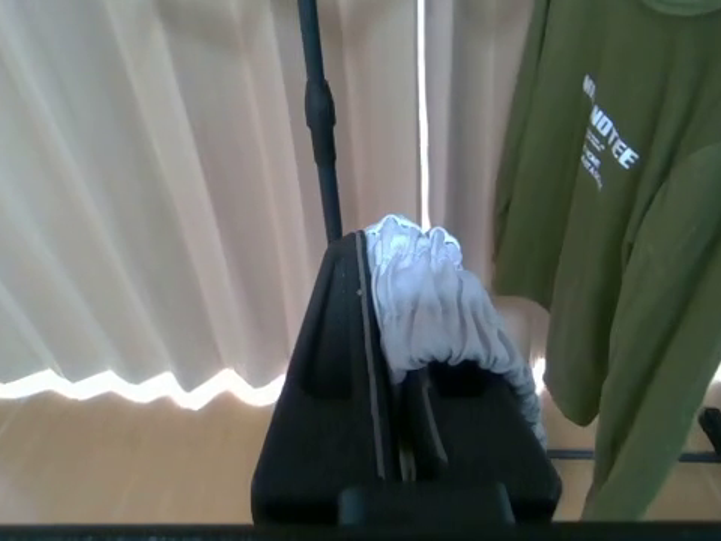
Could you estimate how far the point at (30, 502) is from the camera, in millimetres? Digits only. 1073
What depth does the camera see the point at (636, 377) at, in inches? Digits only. 21
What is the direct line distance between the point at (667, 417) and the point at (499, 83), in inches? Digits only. 21
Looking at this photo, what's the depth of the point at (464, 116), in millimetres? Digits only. 794
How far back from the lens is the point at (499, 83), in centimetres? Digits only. 77
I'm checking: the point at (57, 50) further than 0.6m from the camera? yep
